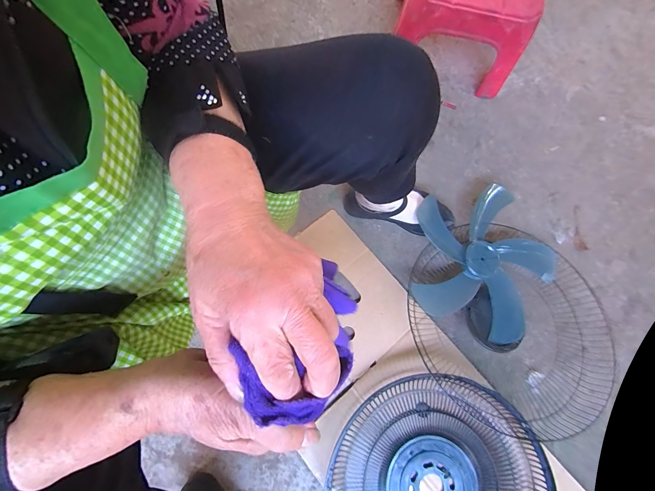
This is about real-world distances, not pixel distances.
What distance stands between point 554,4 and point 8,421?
137.0 centimetres

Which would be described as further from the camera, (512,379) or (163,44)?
(512,379)

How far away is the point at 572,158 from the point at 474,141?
0.783ft

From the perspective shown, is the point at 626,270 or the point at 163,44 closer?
the point at 163,44

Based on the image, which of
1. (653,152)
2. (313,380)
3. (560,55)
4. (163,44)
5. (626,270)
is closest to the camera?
(313,380)

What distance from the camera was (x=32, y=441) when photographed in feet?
0.560

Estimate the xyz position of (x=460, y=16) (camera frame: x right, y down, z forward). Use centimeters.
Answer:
(27.5, -47.3, 61.8)

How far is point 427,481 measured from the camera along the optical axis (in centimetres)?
56.0

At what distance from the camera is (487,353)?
638mm

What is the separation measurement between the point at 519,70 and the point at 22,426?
109.6 cm

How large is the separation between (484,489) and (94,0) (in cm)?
81.9

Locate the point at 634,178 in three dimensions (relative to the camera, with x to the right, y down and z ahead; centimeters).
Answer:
(75.2, -16.4, 73.4)

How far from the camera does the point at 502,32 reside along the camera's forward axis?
2.030 feet

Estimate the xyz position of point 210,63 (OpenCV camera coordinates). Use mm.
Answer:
(-91, -142, 234)

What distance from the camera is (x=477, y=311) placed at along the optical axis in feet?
2.030

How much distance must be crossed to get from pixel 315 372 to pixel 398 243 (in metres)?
0.545

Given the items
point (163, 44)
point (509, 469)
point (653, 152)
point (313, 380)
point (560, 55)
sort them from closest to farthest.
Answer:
point (313, 380)
point (163, 44)
point (509, 469)
point (653, 152)
point (560, 55)

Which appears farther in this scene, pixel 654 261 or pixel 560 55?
pixel 560 55

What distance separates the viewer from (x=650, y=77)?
82.5 cm

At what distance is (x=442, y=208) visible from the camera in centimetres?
66.3

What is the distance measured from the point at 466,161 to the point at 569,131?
0.907 ft

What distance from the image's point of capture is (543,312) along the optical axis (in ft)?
2.157

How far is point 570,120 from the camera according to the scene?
754 millimetres
